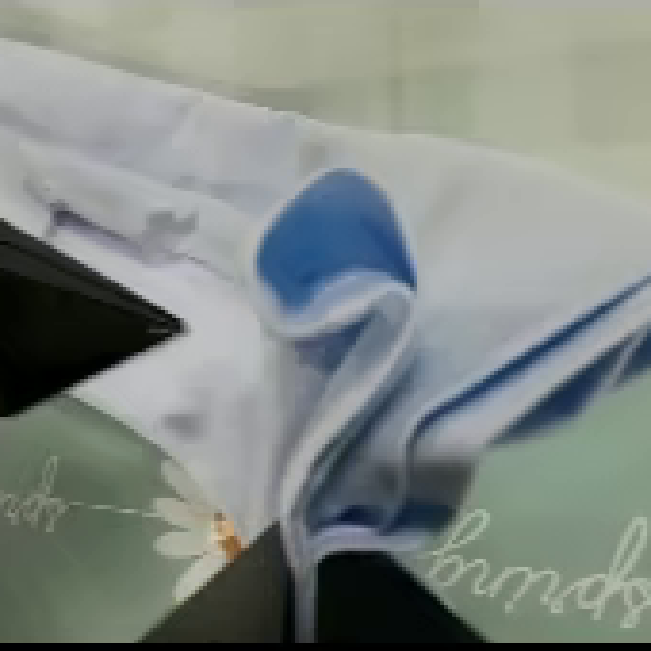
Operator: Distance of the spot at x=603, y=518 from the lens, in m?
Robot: 0.356 m
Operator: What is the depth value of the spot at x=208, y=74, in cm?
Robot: 44.6 cm
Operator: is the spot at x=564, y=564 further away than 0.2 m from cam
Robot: yes
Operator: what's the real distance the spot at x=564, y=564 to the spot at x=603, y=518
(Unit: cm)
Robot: 2.5 cm
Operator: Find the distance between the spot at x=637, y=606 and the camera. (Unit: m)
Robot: 0.348 m
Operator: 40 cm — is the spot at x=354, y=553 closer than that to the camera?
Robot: yes
